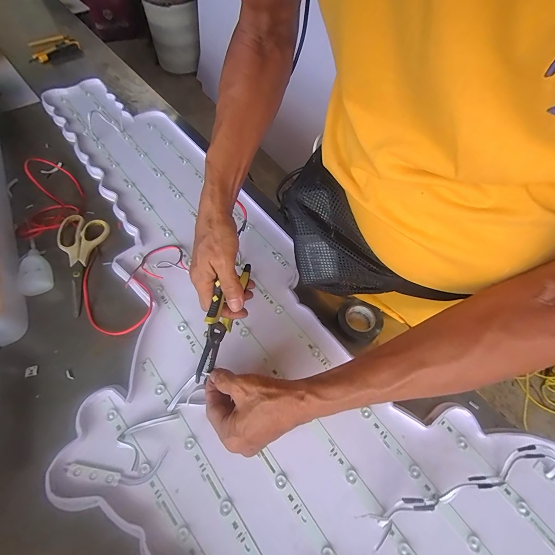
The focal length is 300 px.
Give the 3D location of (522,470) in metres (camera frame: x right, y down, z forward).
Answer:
(0.280, 0.221, 0.341)

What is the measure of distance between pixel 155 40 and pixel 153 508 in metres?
2.88

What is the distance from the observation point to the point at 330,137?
31.9 cm

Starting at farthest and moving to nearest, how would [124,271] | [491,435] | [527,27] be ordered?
[124,271] > [491,435] > [527,27]

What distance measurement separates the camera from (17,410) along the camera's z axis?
1.278 ft

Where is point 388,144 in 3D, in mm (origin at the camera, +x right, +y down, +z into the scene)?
(90, -107, 241)

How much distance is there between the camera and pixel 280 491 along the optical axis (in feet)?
1.08

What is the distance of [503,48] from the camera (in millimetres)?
154

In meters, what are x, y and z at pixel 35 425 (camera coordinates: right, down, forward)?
(-0.316, 0.193, 0.389)

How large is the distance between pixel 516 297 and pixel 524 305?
11 millimetres

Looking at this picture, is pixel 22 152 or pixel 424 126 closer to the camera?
pixel 424 126

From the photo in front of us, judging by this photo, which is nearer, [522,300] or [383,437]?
[522,300]

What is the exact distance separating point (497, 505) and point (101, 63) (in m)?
1.30

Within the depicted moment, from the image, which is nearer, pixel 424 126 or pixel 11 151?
pixel 424 126

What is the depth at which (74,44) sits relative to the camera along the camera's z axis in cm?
92.4

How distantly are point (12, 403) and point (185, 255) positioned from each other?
300mm

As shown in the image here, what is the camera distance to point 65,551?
0.31 meters

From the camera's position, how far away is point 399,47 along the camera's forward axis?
0.19 meters

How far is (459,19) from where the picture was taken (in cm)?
15.8

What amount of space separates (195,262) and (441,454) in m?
0.37

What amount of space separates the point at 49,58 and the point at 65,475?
1.11 meters

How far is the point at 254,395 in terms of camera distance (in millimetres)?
297

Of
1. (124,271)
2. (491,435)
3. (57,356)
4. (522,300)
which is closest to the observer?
(522,300)
